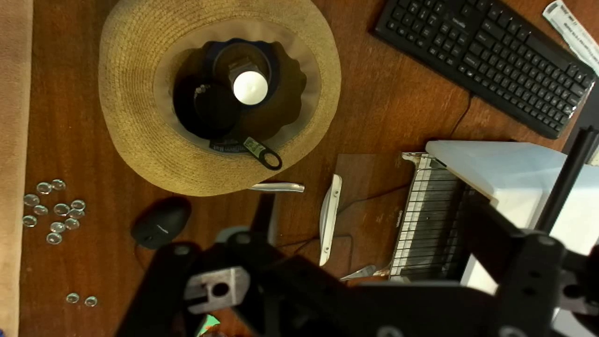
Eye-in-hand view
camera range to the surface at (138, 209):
56.7 centimeters
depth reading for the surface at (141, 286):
9.2 centimeters
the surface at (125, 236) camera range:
58.2 centimeters
